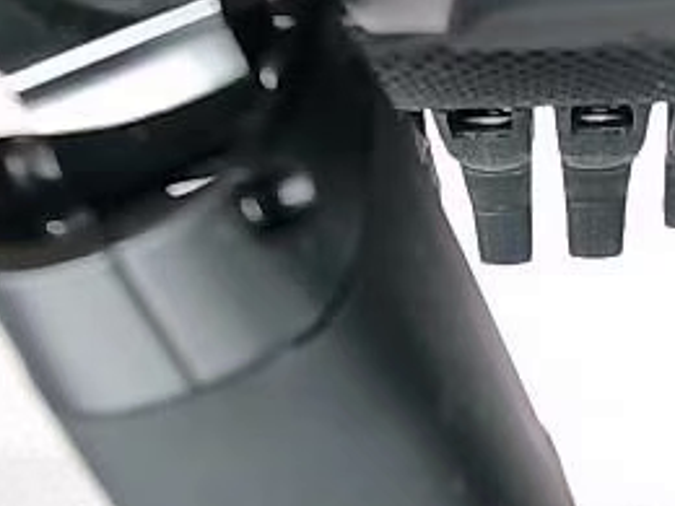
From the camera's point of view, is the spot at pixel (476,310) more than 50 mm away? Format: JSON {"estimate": true}
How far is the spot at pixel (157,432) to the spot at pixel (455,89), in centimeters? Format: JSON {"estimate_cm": 4.5}
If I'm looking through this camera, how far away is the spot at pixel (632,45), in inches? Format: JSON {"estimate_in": 2.7}
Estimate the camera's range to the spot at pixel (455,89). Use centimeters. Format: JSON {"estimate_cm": 8.2}
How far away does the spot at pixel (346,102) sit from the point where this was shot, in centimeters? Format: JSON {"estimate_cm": 6.2}
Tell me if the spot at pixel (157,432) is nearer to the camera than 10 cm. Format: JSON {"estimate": true}
